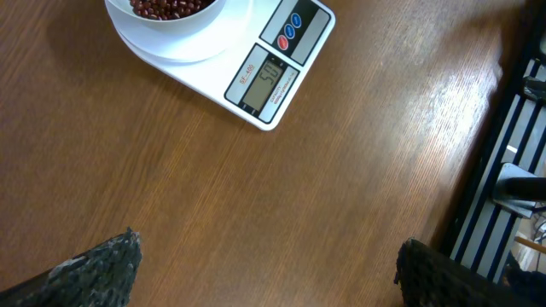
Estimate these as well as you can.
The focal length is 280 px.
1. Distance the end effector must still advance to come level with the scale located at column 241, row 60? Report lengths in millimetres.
Approx. 226 mm
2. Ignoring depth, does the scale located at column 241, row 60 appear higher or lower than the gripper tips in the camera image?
Higher
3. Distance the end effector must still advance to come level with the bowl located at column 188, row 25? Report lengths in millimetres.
Approx. 188 mm
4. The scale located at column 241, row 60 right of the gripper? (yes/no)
No
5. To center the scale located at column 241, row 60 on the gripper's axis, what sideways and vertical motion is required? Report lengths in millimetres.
Left: 32 mm / up: 33 mm
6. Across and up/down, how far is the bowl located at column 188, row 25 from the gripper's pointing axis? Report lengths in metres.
Left: 0.072 m / up: 0.067 m
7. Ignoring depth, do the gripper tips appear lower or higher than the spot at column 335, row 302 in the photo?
Higher
